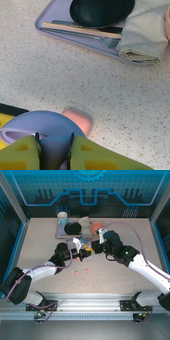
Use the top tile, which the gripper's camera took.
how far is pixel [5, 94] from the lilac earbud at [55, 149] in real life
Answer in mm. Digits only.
400
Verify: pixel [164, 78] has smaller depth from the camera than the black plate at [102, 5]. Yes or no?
Yes
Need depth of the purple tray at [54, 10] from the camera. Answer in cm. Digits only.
53.4
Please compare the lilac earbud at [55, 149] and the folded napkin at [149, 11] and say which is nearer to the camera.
lilac earbud
